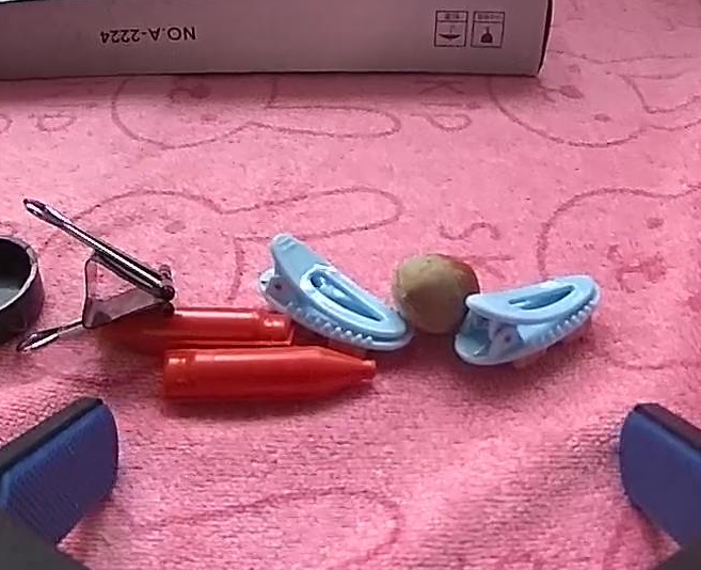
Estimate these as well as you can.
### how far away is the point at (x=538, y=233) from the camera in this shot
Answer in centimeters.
It's 22.0cm away.

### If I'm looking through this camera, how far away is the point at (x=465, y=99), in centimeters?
Estimated at 28.1cm.

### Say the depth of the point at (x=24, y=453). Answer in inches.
Close to 4.1in.

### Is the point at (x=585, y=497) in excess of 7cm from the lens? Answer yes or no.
Yes.

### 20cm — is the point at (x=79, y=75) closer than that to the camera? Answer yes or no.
No.

